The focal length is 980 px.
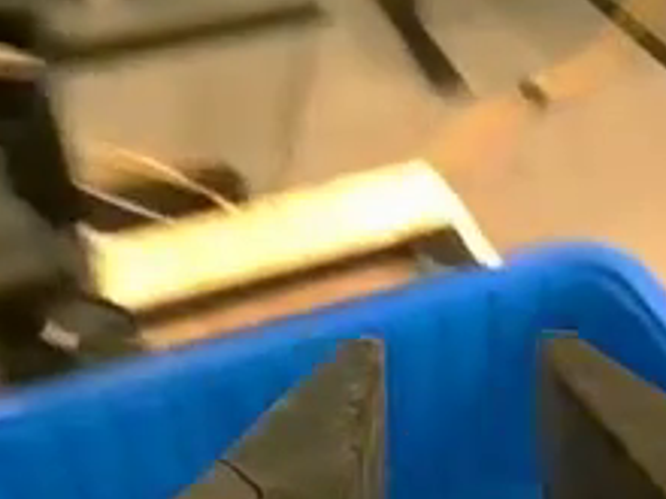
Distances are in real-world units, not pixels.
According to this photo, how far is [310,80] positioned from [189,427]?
91.83 inches

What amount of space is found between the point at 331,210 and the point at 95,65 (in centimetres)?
28.4

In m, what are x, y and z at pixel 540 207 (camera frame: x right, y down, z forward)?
(0.494, -0.102, 2.314)

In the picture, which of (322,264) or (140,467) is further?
(322,264)

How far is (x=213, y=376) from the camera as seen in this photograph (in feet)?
1.817

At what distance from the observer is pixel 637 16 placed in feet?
9.861

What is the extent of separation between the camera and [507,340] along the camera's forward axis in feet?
2.014

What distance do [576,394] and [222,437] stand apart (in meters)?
0.514

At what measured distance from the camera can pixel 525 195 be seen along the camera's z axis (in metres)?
2.359

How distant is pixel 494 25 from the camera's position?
3.016m

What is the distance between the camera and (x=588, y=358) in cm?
9.7

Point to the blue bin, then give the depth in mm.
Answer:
(479,388), 633 mm

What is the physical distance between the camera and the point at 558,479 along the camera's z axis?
95mm

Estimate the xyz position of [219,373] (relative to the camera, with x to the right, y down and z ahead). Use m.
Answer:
(-0.062, 0.068, 0.554)

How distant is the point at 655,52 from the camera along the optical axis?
286.1 centimetres

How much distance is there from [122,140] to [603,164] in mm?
1232

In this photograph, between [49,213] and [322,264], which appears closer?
[49,213]
